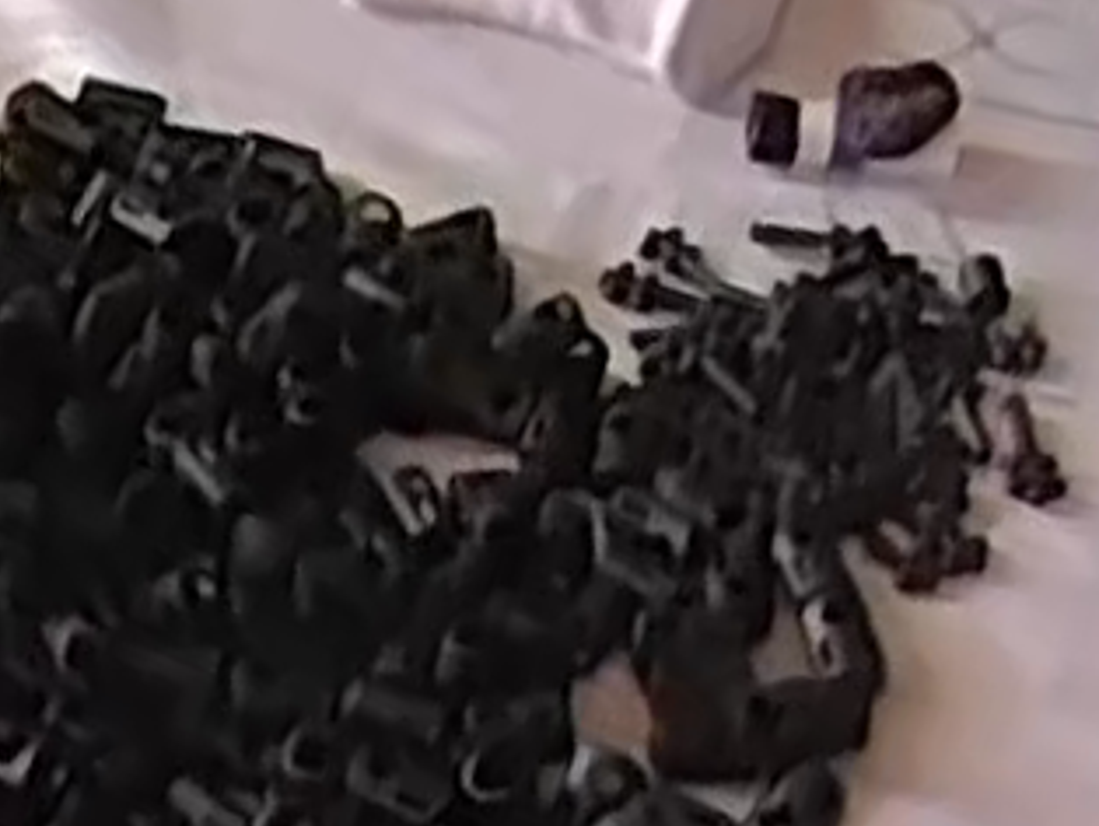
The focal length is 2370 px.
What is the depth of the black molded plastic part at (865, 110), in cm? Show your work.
Edges: (744, 146), (962, 99)
Physical size ≈ 4.8 cm
Size in pixels = sqrt((962 - 744)^2 + (146 - 99)^2) = 223 px
Depth = focal length * physical size / size in pixels = 2370 * 4.8 / 223 = 51.0 cm
